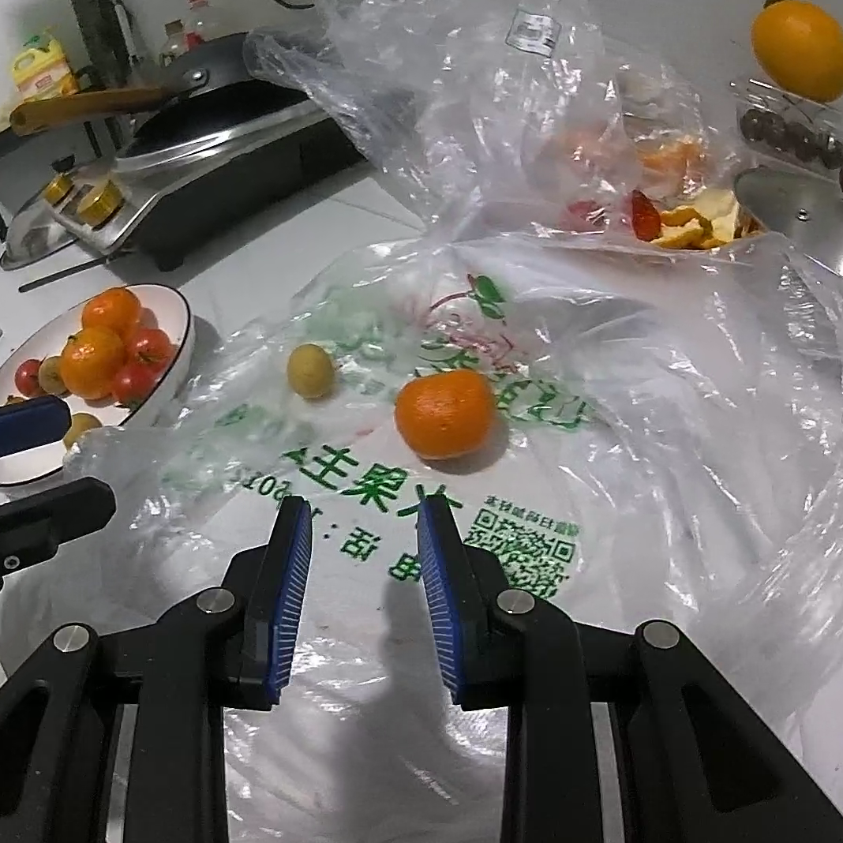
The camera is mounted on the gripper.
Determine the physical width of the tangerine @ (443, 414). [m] ~0.041 m
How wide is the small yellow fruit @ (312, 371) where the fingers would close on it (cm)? ~2.5 cm
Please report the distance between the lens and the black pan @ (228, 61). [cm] ~45.8 cm
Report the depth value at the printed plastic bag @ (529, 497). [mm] ~184 mm
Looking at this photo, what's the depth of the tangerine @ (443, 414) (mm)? ~183 mm
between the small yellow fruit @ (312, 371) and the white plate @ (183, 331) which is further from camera The white plate
